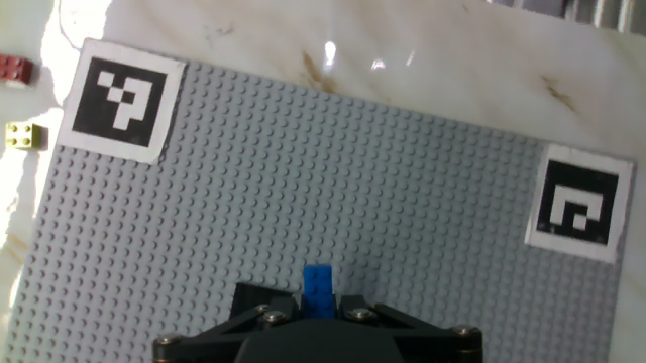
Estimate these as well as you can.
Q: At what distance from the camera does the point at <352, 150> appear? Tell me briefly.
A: Relative to the camera, the point at <352, 150> sits at a depth of 11.9 inches.
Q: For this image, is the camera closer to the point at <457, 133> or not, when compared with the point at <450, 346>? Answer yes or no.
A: no
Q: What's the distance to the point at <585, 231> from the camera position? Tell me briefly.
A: The range from the camera to the point at <585, 231> is 12.1 inches.
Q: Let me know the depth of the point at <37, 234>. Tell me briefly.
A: In this image, the depth of the point at <37, 234> is roughly 11.4 inches.
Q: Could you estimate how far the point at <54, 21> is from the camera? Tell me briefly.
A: In camera coordinates, the point at <54, 21> has a depth of 11.9 inches.
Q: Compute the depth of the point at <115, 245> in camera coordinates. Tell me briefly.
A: From the viewpoint of this photo, the point at <115, 245> is 11.5 inches away.
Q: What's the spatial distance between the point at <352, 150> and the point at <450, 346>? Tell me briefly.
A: The real-world distance between the point at <352, 150> and the point at <450, 346> is approximately 7.4 inches.
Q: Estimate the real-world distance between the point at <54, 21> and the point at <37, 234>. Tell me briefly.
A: Going straight from the point at <54, 21> to the point at <37, 234> covers 5.5 inches.
